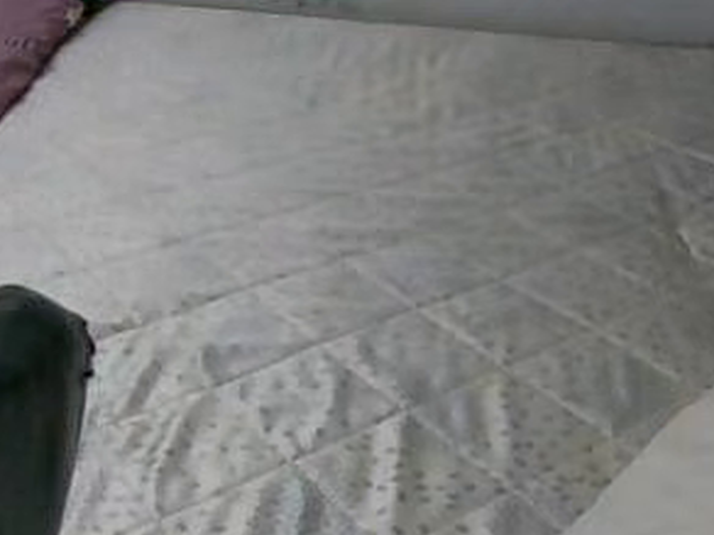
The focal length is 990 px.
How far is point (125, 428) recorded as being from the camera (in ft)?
2.174

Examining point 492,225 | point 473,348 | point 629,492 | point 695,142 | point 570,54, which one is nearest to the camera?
point 629,492

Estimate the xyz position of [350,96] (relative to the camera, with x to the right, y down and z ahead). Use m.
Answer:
(-0.007, -0.203, 1.193)

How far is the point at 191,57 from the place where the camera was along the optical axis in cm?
127.4

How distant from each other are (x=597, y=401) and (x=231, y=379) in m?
0.267

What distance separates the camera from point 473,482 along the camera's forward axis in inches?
25.11

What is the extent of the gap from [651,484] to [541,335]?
312 mm

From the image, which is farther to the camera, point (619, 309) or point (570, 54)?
point (570, 54)

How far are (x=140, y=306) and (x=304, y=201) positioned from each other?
0.227 meters

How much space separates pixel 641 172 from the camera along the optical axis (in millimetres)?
1056

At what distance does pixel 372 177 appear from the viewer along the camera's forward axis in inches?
39.77

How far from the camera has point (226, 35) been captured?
4.444ft

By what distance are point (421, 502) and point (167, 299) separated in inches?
11.41

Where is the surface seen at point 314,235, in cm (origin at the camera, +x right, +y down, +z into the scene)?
(-3.9, -2.8, 90.0)

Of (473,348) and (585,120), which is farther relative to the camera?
(585,120)

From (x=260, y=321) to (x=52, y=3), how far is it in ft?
2.447

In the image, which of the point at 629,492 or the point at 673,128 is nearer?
the point at 629,492

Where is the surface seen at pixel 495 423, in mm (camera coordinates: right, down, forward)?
(96, 110, 690)

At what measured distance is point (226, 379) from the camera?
2.346 feet

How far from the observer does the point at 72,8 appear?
1336 millimetres

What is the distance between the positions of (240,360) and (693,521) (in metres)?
0.384

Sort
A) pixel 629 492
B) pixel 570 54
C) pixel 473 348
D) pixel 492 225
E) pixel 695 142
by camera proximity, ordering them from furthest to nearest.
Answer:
1. pixel 570 54
2. pixel 695 142
3. pixel 492 225
4. pixel 473 348
5. pixel 629 492

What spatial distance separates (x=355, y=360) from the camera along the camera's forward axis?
0.744 metres
